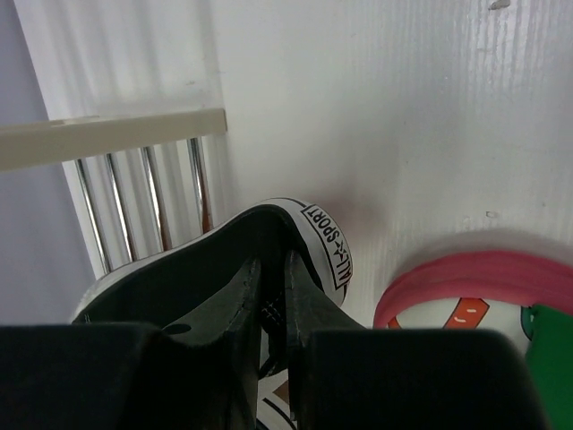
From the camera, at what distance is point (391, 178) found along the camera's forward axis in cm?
19.4

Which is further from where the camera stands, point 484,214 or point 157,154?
point 157,154

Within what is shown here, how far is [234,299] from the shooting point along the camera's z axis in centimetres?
9.6

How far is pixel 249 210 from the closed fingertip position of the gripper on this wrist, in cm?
2.5

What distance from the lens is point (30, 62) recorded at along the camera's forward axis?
0.384 meters

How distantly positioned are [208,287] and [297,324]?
77 millimetres

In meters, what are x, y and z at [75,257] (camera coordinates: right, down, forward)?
(-0.274, 0.052, 0.453)

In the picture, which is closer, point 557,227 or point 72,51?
point 557,227

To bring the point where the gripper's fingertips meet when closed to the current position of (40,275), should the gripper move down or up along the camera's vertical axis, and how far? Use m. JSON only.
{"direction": "down", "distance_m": 0.051}

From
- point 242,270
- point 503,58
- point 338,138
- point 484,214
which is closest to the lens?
point 242,270

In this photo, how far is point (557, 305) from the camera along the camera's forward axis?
5.38 inches

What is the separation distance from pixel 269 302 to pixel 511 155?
0.126 m

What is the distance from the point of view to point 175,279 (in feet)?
0.490

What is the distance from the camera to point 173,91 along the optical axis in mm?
272

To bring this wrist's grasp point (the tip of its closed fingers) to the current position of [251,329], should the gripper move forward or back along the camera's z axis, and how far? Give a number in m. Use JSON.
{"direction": "back", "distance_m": 0.053}

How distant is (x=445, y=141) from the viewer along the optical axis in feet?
0.567

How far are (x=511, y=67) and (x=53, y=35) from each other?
0.393 m

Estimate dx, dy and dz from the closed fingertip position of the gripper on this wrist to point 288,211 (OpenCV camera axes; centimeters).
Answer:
(0.5, -2.2, 0.1)

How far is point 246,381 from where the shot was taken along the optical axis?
0.288ft

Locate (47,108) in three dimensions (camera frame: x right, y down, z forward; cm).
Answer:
(-26.8, -12.1, 38.9)

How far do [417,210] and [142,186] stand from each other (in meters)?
0.252

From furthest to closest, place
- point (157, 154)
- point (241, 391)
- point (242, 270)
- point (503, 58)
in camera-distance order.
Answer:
point (157, 154), point (503, 58), point (242, 270), point (241, 391)

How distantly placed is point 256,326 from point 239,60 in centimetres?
18.2

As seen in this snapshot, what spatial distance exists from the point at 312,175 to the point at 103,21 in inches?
9.02

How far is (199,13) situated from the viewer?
235 mm

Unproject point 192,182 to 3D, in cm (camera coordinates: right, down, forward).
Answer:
(-7.9, -2.9, 29.1)

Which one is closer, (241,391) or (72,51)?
(241,391)
